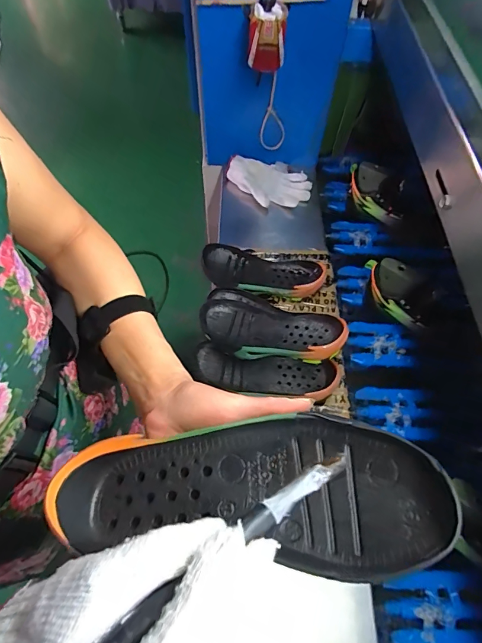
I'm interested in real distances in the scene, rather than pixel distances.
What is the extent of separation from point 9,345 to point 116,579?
14.5cm

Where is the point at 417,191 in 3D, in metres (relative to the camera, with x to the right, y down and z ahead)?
(0.363, -0.267, 0.775)

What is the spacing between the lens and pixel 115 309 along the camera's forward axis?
360 millimetres

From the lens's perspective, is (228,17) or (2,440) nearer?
(2,440)

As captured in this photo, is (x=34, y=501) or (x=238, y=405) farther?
(x=34, y=501)

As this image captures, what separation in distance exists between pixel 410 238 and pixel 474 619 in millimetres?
679

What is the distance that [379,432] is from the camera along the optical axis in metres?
0.243

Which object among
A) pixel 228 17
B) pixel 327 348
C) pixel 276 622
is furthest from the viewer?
pixel 228 17

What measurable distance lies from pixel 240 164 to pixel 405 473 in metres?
0.796

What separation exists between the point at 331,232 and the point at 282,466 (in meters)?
0.714

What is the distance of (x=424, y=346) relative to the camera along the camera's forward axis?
0.729 m

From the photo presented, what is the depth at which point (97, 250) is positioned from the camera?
382 mm

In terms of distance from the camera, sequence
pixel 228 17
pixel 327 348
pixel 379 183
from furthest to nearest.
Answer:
pixel 379 183, pixel 228 17, pixel 327 348

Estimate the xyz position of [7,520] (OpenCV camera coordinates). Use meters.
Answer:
(-0.202, 0.172, 0.327)

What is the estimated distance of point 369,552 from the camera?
218 millimetres

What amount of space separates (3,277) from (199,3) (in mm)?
712

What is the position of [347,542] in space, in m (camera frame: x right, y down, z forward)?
(0.064, 0.132, 0.226)

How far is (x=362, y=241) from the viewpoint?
33.92 inches

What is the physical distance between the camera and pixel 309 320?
64.0cm

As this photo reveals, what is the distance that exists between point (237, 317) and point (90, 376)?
1.071ft

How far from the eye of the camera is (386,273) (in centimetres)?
69.7

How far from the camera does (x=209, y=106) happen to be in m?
0.855

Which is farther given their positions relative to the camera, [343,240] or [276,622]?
[343,240]
